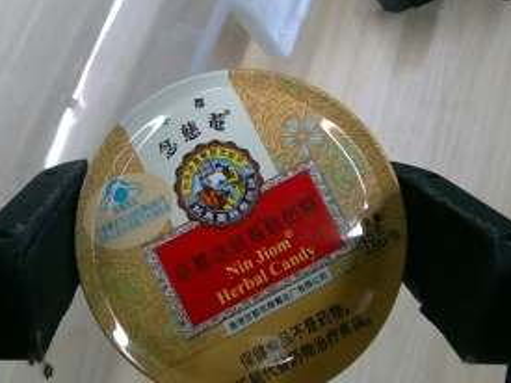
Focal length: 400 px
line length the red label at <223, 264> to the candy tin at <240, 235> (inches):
0.3
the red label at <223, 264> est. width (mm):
14
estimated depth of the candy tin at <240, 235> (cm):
8.1
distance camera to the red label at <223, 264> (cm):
8.0
